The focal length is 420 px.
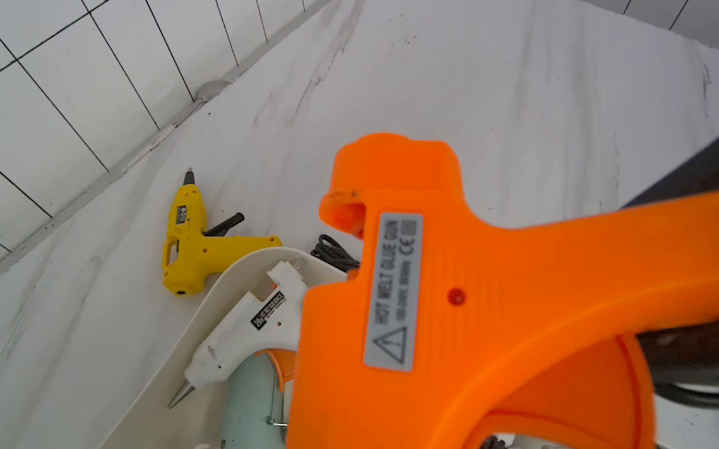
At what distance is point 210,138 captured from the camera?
46.5cm

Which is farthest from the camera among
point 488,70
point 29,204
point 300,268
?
point 488,70

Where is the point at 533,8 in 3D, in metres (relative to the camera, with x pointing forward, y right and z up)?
(0.555, 0.216, 0.255)

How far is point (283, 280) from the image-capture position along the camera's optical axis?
299 millimetres

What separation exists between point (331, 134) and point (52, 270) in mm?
312

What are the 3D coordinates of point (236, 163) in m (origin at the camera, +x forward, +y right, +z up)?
(0.447, -0.133, 0.062)

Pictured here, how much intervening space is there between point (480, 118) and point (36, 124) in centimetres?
44.7

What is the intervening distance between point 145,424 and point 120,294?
5.76 inches

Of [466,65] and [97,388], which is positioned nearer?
[97,388]

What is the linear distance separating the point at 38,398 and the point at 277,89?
37.6 centimetres

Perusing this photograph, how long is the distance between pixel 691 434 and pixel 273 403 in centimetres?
29.6

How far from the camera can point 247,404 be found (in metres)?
0.28

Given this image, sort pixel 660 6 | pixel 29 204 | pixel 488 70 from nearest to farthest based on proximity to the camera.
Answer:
pixel 29 204
pixel 488 70
pixel 660 6

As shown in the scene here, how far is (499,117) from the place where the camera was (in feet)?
1.54

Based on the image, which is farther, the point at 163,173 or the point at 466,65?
the point at 466,65

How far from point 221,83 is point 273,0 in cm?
13.0

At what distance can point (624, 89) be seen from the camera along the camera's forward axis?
19.06 inches

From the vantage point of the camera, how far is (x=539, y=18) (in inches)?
21.42

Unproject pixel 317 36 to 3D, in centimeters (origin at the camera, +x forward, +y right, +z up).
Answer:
(54.5, -5.6, 22.8)

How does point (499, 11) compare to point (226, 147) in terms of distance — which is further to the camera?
point (499, 11)

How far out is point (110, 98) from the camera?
43.2cm

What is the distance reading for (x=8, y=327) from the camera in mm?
365

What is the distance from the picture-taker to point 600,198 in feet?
1.37
